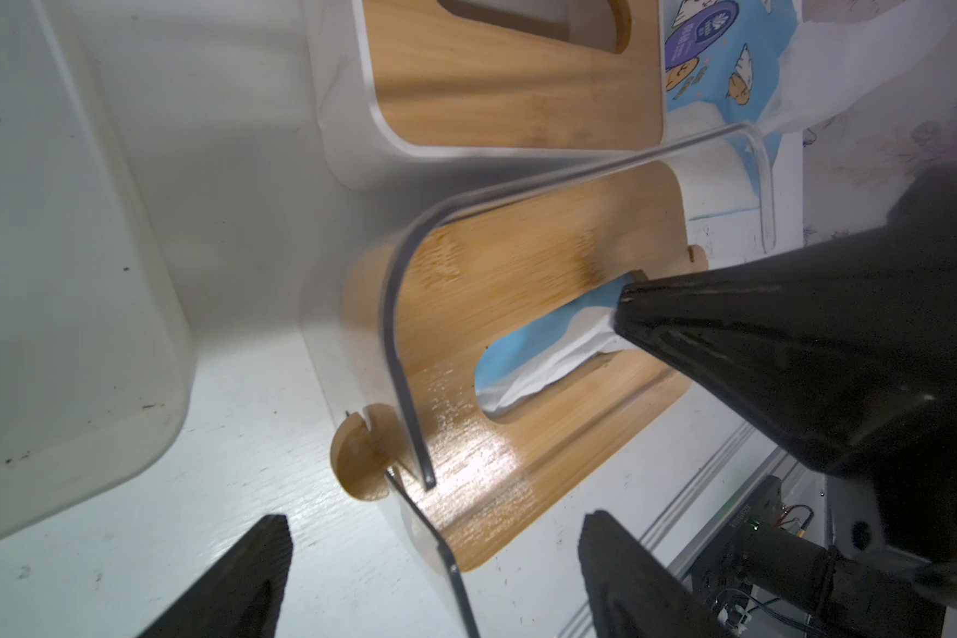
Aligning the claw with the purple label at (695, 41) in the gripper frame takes 18.0 centimeters right and 13.7 centimeters up.
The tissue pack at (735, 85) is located 29.8 centimeters from the end effector's fingertips.
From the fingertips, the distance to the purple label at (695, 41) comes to 33.5 centimeters.
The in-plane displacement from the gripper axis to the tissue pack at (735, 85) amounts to 18.7 centimeters right and 10.8 centimeters up.
